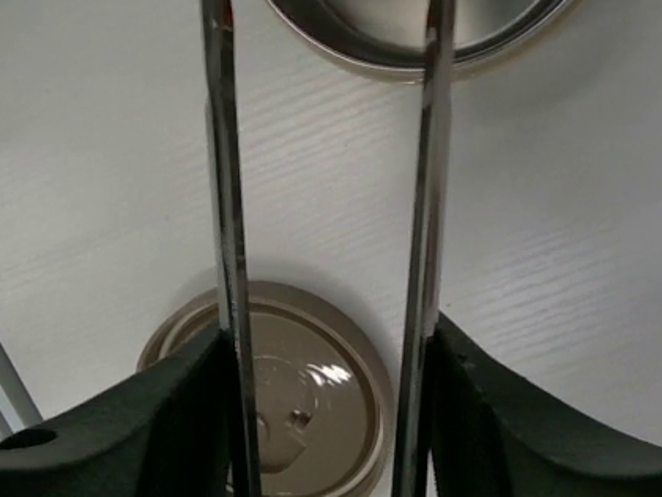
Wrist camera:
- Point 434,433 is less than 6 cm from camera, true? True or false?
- False.
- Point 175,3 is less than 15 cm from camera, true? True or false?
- False.
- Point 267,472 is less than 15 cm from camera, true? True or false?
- False.
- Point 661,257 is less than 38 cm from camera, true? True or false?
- True.
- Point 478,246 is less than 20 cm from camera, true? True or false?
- False.
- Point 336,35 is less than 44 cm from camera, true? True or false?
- True.
